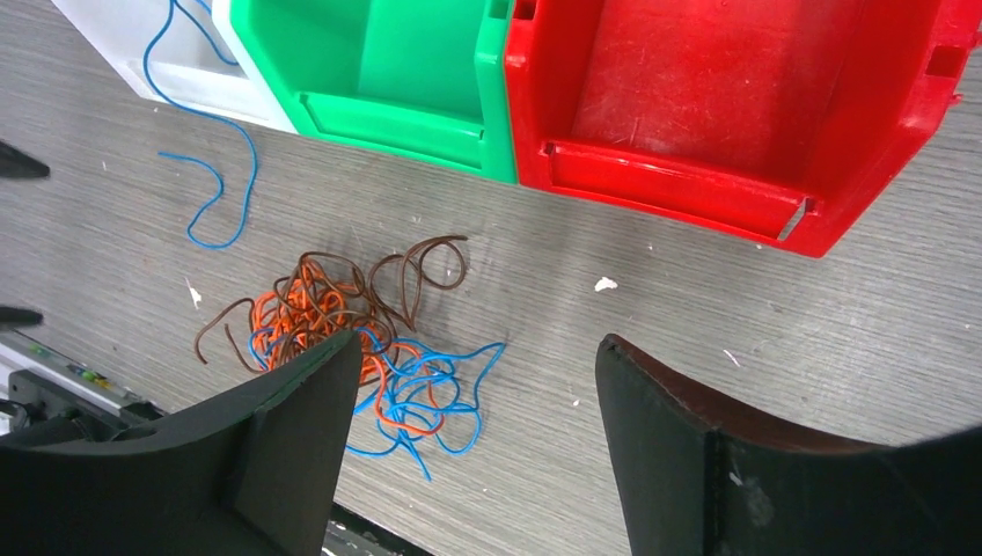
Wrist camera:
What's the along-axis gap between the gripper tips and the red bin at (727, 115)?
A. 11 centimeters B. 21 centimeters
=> A. 11 centimeters
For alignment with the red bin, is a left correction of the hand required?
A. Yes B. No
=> B. No
